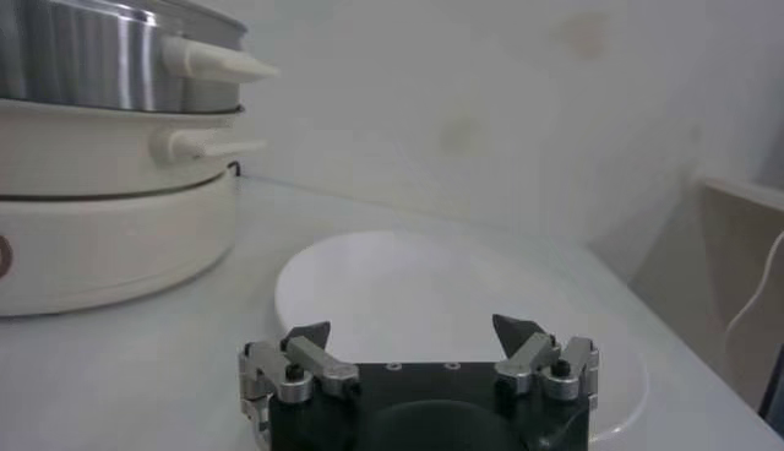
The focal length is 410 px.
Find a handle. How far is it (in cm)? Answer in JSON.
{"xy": [194, 60], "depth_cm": 26.6}
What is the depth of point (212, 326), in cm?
31.2
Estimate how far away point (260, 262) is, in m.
0.427
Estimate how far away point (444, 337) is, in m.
0.347
